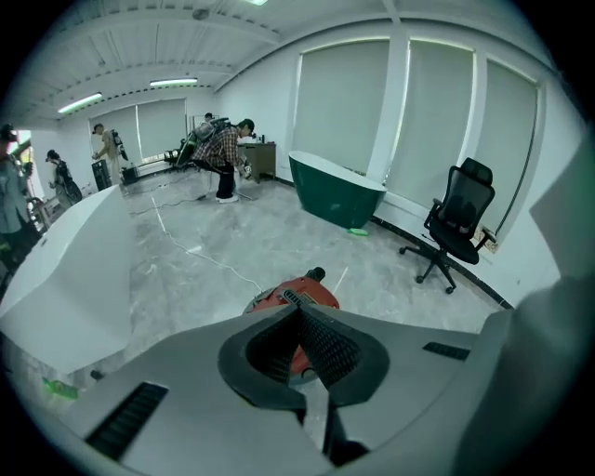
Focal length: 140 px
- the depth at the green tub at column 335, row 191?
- 55.6 in
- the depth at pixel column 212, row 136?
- 48.9 in
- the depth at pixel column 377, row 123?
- 55.7 in
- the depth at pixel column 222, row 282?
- 33.2 in
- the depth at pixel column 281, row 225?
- 59.2 in
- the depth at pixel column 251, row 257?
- 41.9 in
